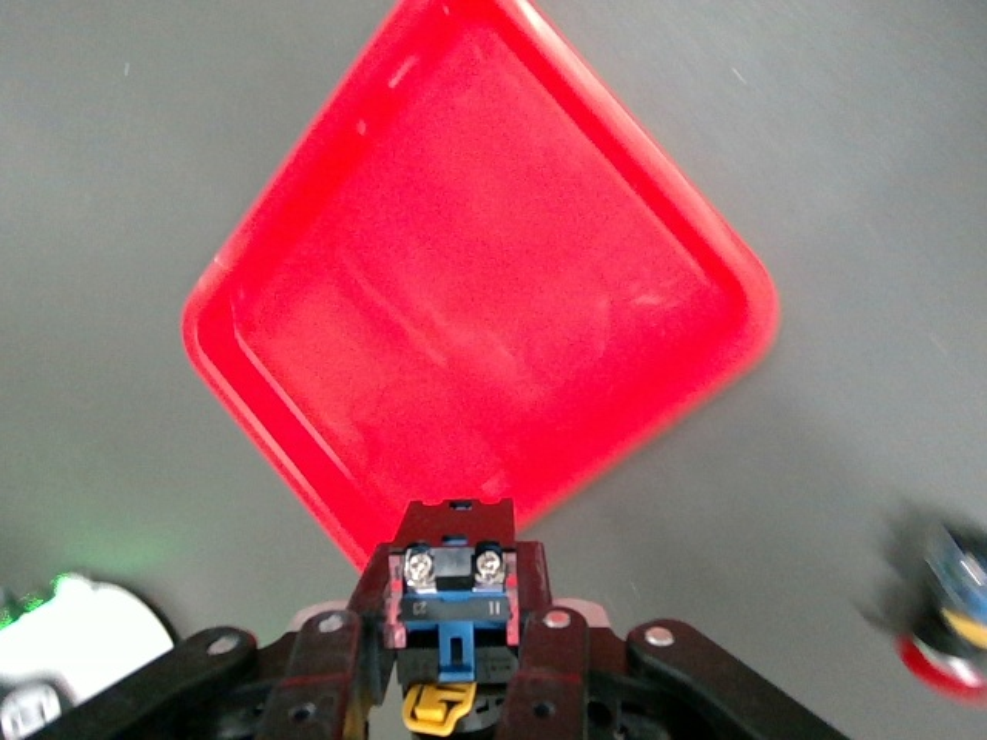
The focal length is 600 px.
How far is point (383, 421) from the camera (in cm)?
42.3
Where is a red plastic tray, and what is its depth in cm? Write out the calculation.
Location: (474, 292)
Edges: (310, 127), (605, 468)
Size in pixels = √((605 − 310)² + (468 − 127)²) = 451 px
Actual size ≈ 26.8 cm
Distance = focal length × actual size / size in pixels = 600 × 26.8 / 451 = 35.7 cm
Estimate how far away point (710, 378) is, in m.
0.317
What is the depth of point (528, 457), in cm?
38.9
